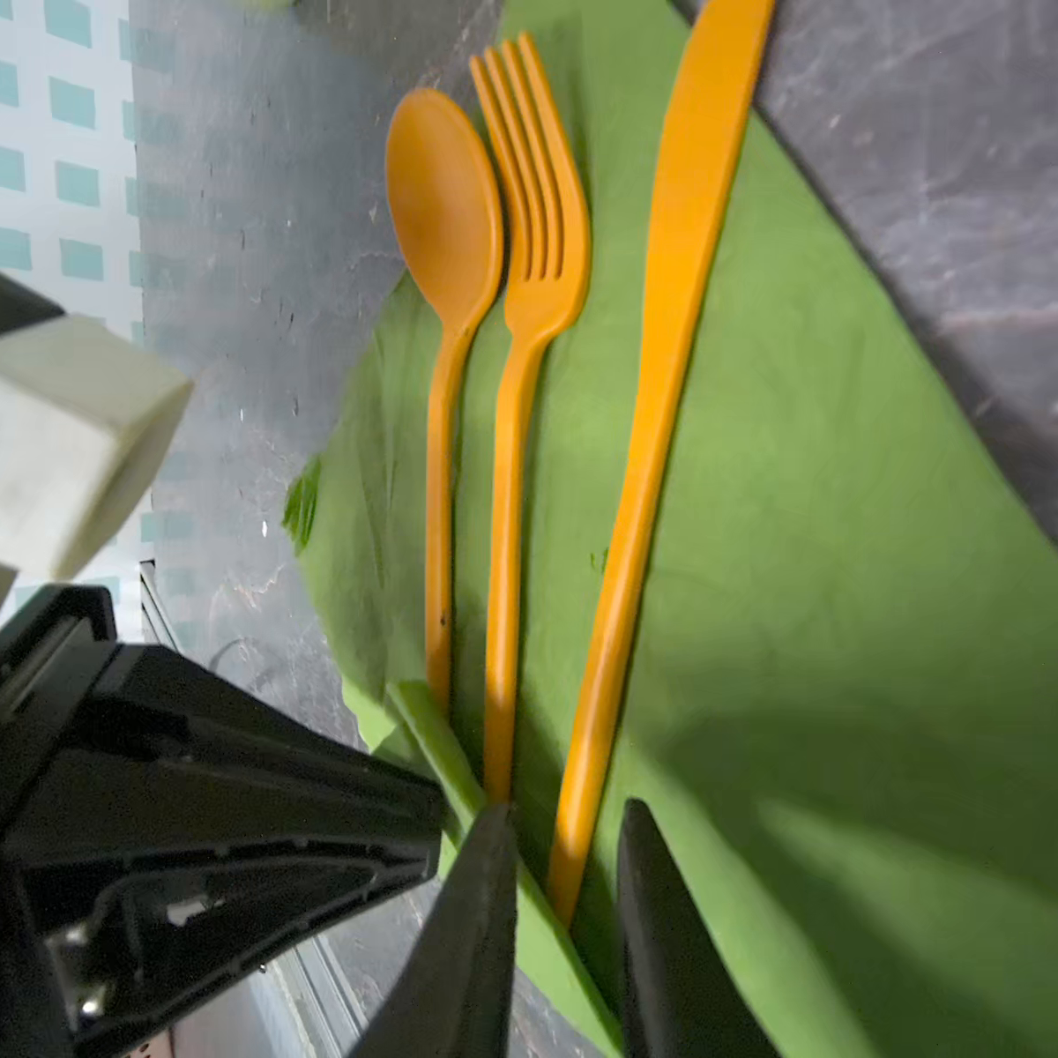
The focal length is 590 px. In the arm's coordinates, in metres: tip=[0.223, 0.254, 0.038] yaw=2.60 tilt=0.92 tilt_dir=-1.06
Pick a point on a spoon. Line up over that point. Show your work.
Spoon: pixel (445, 197)
Spot straight below the gripper: (658, 791)
Offset right in the image: about -0.047 m
Offset up in the image: about 0.112 m
Image right, in the arm's axes = (cos(yaw), sin(yaw)) = (cos(2.60), sin(2.60)) = (-0.857, 0.516)
Image up, in the arm's axes = (-sin(yaw), cos(yaw)) = (-0.516, -0.857)
Move = offset right * image right + offset up * image up = -0.047 * (-0.857, 0.516) + 0.112 * (-0.516, -0.857) = (-0.018, -0.120) m
Goal = tip + move = (0.223, 0.254) + (-0.018, -0.120) = (0.205, 0.134) m
Distance to move = sqrt((-0.018)^2 + (-0.120)^2) = 0.121 m
Lined up to begin with (within 0.02 m)? 0.121 >= 0.02, so no
